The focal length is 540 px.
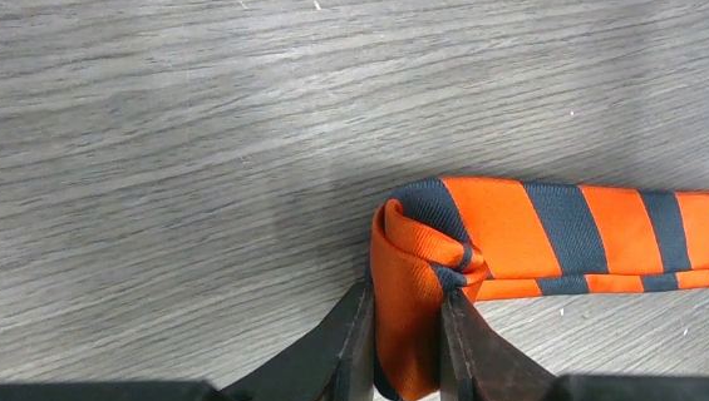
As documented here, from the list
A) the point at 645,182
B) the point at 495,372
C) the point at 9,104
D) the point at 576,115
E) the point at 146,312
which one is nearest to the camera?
the point at 495,372

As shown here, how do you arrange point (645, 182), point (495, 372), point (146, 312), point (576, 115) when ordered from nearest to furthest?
1. point (495, 372)
2. point (146, 312)
3. point (576, 115)
4. point (645, 182)

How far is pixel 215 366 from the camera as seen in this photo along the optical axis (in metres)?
0.152

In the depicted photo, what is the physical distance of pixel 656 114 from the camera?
0.665ft

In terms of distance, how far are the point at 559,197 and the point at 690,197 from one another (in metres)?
0.081

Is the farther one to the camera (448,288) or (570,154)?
(570,154)

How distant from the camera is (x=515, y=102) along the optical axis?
173mm

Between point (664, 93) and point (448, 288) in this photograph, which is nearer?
point (448, 288)

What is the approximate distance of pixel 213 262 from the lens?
0.145 m

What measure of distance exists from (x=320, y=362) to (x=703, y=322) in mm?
250

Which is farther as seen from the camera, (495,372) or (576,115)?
(576,115)

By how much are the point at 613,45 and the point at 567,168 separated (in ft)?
0.149

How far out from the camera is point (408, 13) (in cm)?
15.0

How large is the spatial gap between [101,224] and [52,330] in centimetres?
2.8

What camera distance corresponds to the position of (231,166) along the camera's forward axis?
0.141 metres

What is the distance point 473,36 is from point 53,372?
14.2cm

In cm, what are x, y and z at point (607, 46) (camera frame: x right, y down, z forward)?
(8.9, -5.4, 18.4)

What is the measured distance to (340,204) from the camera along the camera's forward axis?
0.511 feet

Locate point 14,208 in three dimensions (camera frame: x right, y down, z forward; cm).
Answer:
(-7.2, 0.2, 12.4)

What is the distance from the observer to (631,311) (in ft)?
0.746

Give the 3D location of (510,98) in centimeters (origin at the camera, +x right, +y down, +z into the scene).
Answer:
(5.0, -3.3, 17.1)

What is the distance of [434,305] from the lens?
0.129 metres

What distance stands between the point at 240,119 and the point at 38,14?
0.045m
